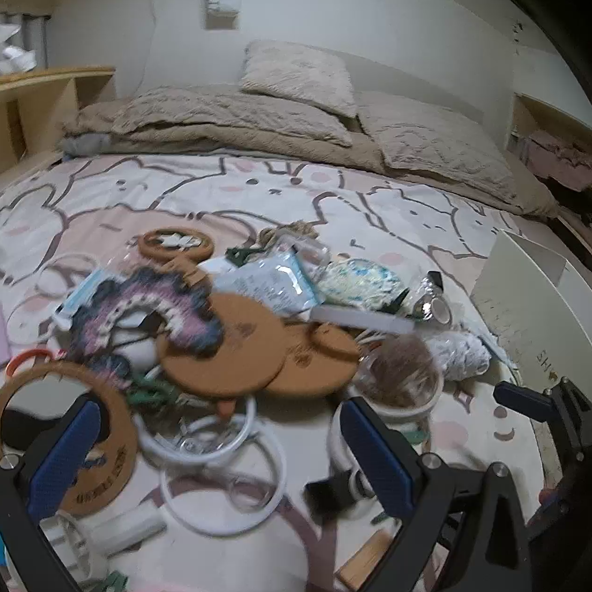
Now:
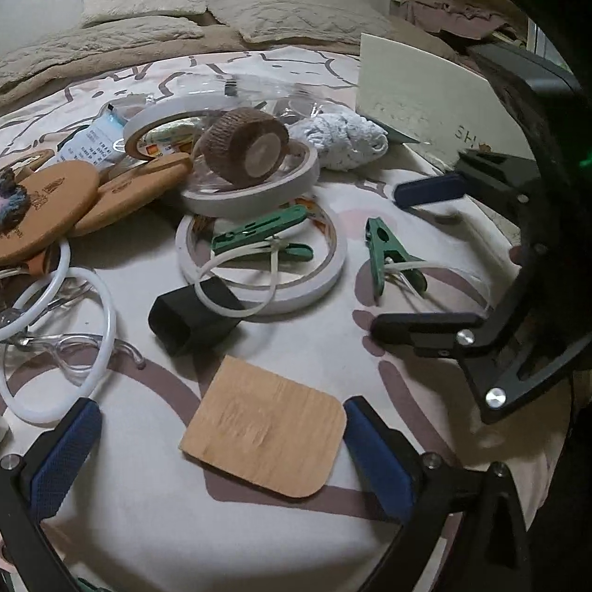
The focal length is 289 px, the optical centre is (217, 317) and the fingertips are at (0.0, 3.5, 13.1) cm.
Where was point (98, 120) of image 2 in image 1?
[280, 255]
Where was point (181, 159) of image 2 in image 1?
[352, 354]
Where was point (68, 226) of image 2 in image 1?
[259, 388]
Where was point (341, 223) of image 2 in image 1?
[435, 434]
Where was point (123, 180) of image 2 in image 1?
[301, 347]
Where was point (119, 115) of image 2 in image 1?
[301, 264]
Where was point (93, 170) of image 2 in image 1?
[279, 326]
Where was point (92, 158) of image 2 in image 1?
[272, 300]
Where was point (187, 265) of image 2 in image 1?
[338, 449]
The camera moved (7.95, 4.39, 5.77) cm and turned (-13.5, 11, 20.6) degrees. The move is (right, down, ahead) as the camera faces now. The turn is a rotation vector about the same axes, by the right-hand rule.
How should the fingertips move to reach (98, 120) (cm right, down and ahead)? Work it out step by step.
Same point in image 1: (280, 255)
Lens distortion: too large to triangulate
Depth: about 18.9 cm
Right of the camera: about -10.2 cm
Down from the camera: about -17.0 cm
Offset = (right, down, depth) - fingertips = (-10.2, -17.0, 18.9) - (0.0, 3.5, 13.1) = (-10.2, -20.5, 5.8) cm
Would the fingertips close on that exact spot? no
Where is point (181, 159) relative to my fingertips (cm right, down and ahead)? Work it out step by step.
Same point in image 1: (352, 354)
Lens distortion: too large to triangulate
Depth: about 15.4 cm
Right of the camera: about -2.2 cm
Down from the camera: about -9.5 cm
Offset = (right, down, depth) - fingertips = (-2.2, -9.5, 15.4) - (0.0, 3.5, 13.1) = (-2.2, -13.0, 2.3) cm
Would the fingertips close on that exact spot? no
